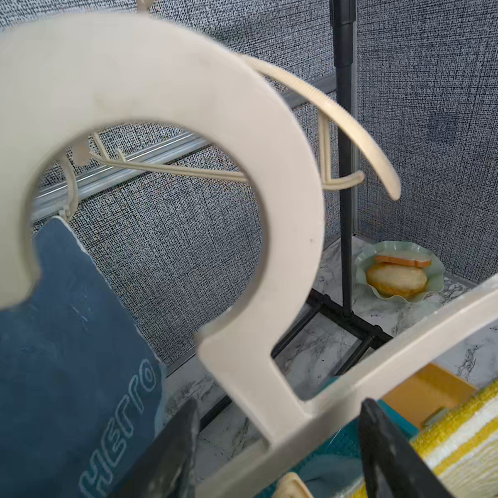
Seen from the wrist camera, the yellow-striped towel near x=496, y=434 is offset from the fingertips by 10.8 centimetres right.
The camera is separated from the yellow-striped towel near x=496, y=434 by 13.5 centimetres.
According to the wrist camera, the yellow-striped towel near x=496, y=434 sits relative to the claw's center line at 4.7 centimetres down.
